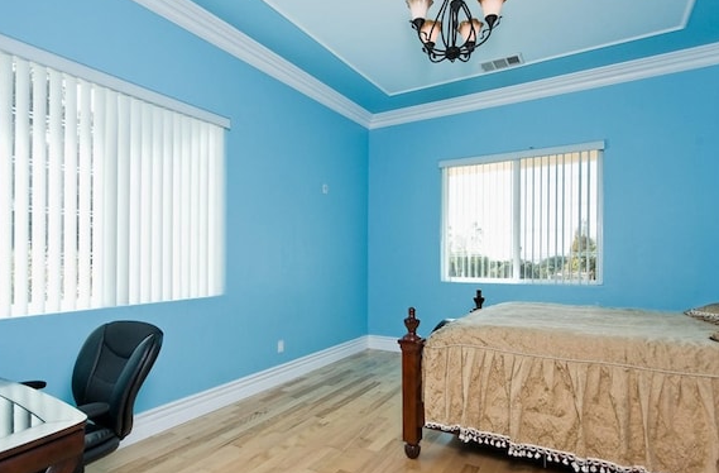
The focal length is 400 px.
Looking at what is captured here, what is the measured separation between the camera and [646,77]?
379 cm

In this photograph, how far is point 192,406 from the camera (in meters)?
2.89

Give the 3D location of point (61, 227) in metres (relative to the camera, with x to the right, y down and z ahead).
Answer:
(-1.71, -0.05, 2.28)

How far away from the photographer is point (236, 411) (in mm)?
3027

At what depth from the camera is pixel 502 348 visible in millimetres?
2209

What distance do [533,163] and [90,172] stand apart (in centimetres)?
401

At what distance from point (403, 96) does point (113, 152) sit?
10.1ft

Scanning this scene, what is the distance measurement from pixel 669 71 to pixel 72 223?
16.2 feet

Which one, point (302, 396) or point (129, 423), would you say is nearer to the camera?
point (129, 423)

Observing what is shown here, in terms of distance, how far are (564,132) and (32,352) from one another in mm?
4664

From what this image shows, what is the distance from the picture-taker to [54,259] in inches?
88.5

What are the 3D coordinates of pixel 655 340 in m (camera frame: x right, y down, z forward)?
(1.44, 0.51, 1.92)

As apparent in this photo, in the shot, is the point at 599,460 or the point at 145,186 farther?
the point at 145,186

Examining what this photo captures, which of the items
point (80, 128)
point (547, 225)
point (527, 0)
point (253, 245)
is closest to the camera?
point (80, 128)

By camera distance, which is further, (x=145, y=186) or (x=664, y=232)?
(x=664, y=232)

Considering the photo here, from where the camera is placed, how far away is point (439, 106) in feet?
15.7

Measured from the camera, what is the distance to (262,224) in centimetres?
359

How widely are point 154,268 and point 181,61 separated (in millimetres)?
1509

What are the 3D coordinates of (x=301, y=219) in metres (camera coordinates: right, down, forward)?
(-0.59, -0.17, 4.06)

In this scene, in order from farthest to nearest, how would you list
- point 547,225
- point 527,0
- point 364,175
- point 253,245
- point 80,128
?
point 364,175 > point 547,225 > point 253,245 > point 527,0 > point 80,128

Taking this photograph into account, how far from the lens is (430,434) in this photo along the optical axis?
2.67 m

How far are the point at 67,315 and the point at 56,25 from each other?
1.63m

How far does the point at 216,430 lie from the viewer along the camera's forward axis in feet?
8.86
